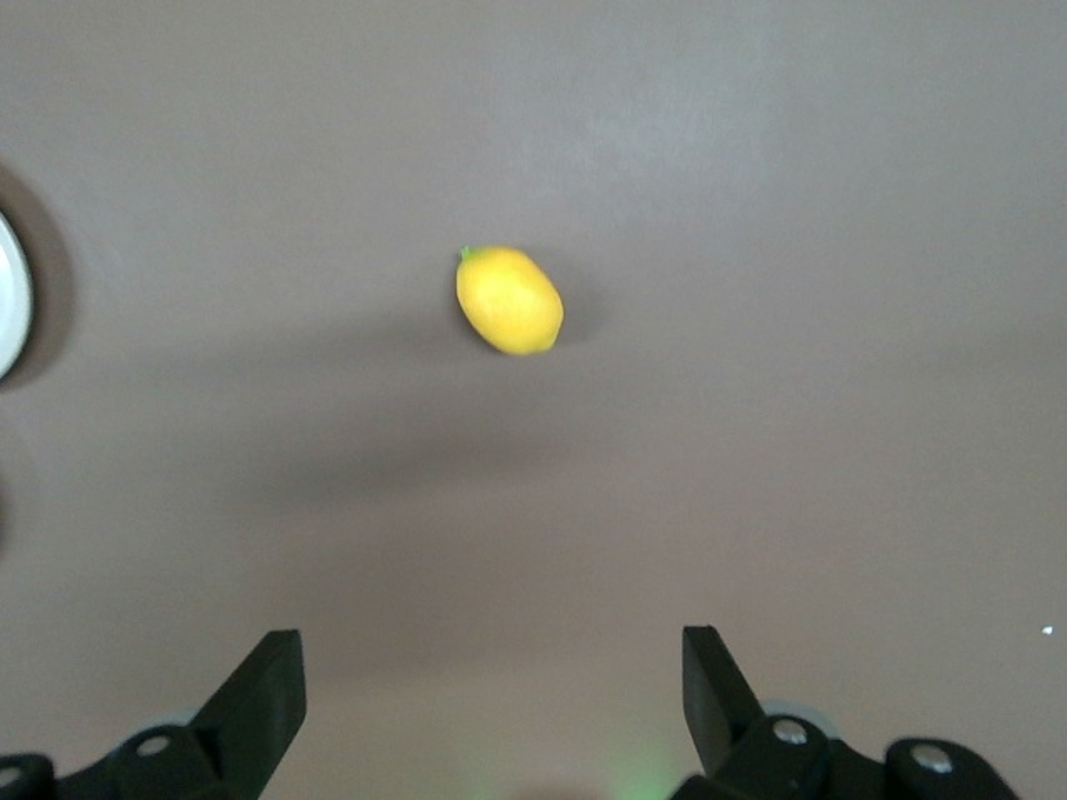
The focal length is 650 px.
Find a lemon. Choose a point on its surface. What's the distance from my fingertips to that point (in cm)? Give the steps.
Where the fingertips would meet: pixel (495, 637), depth ≈ 16.4 cm
Lemon: pixel (509, 299), depth ≈ 45.6 cm
Forward = object depth − fingertip depth = 45.6 − 16.4 = 29.2 cm
Right of the fingertips ≈ -0.9 cm
Down from the fingertips ≈ -13.3 cm
Distance = √(forward² + right² + down²) = √(29.2² + (-0.9)² + (-13.3)²) = 32.1 cm
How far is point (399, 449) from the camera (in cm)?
54.3
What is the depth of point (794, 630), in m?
0.588
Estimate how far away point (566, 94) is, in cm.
46.6
